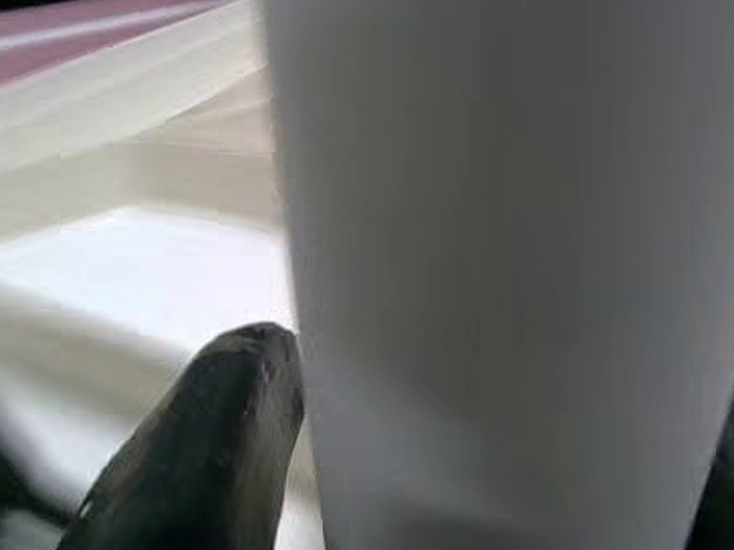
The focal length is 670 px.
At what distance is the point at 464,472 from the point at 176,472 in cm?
2.6

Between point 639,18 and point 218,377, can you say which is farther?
point 218,377

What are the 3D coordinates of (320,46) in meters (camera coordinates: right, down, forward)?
(-0.004, -0.022, 0.063)

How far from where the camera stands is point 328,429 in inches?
2.54

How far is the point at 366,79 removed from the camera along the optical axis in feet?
0.198

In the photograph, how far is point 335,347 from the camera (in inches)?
2.41

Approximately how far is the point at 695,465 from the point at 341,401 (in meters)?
0.033

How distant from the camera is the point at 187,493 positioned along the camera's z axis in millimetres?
60

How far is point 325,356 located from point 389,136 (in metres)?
0.021

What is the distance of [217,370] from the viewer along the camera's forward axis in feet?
0.238

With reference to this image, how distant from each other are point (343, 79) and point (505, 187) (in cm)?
1.9

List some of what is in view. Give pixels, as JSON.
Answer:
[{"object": "table leg", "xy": [539, 251]}]

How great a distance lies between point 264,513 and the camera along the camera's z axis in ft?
0.235

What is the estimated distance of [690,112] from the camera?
0.051 metres

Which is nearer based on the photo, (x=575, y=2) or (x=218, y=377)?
(x=575, y=2)

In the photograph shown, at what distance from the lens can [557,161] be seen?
0.054 metres

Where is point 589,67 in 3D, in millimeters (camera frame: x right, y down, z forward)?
(17, -16, 51)
